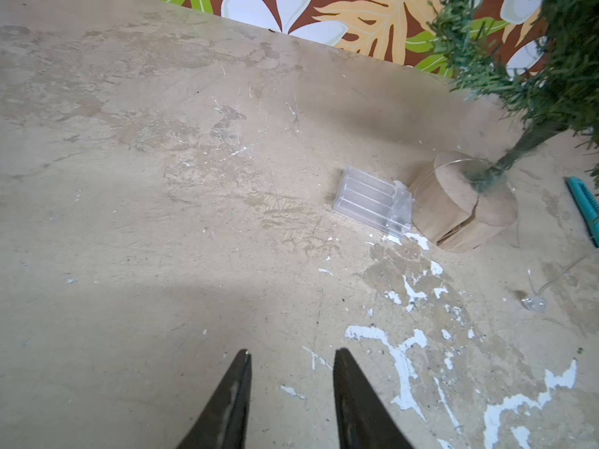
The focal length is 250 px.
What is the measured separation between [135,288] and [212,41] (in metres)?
0.361

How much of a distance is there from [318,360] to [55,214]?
222 millimetres

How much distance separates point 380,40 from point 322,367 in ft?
1.805

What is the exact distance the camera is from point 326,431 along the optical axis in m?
0.163

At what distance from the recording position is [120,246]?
0.187 metres

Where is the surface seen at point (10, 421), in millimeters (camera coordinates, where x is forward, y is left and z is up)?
(128, 150, -96)

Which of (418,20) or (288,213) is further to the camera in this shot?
(418,20)

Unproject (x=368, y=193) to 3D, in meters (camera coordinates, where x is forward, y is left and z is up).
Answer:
(0.260, -0.071, 0.030)

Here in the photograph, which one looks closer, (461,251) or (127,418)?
(127,418)

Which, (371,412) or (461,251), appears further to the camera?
(461,251)

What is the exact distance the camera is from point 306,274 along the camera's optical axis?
21.6 centimetres

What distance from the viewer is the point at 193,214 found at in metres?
0.216

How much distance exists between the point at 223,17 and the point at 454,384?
1.890 ft

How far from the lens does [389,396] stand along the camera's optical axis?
0.184 m

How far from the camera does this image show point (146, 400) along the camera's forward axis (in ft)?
0.480

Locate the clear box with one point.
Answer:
(373,200)

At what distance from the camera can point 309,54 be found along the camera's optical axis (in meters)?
0.433

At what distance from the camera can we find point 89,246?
0.594 ft
